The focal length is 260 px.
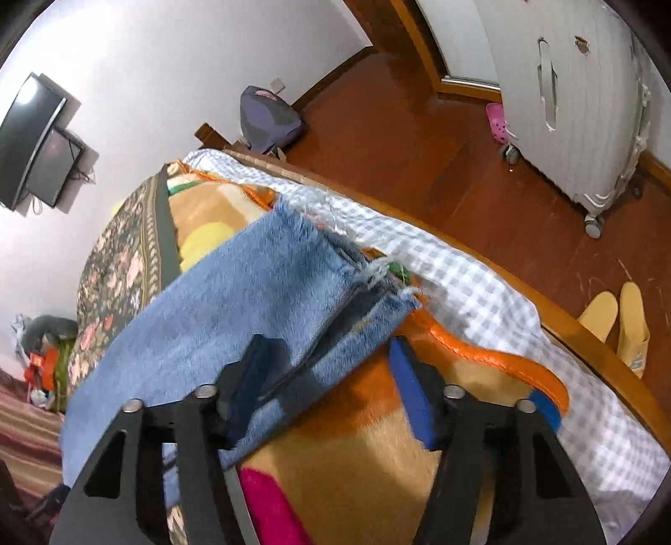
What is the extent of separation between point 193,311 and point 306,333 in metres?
0.08

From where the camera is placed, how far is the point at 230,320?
5.37 inches

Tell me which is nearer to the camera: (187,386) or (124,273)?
(187,386)

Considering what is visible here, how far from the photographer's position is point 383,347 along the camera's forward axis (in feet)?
0.41

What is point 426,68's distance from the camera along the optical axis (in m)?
0.81

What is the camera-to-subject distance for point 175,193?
367mm

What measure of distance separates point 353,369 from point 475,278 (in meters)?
0.13

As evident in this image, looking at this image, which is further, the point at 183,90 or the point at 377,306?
the point at 183,90

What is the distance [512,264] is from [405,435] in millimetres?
637

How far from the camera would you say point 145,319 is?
155 millimetres

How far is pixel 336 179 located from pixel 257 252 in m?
0.96

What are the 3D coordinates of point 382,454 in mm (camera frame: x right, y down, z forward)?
(20, 76, 88)

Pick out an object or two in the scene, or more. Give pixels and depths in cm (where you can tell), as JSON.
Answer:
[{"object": "jeans", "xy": [251, 285], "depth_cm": 13.8}, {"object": "white suitcase", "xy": [576, 104]}, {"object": "orange blanket", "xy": [378, 454], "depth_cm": 8.9}, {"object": "checked sheet", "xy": [483, 294], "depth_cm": 18.3}, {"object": "backpack", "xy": [268, 121], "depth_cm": 123.9}]

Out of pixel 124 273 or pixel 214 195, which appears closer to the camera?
pixel 214 195

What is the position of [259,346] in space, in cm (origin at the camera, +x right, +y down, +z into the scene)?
(-3.2, 3.1, 10.4)

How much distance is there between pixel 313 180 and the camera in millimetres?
427

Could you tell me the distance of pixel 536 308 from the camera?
0.18m

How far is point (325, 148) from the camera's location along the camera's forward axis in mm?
1165
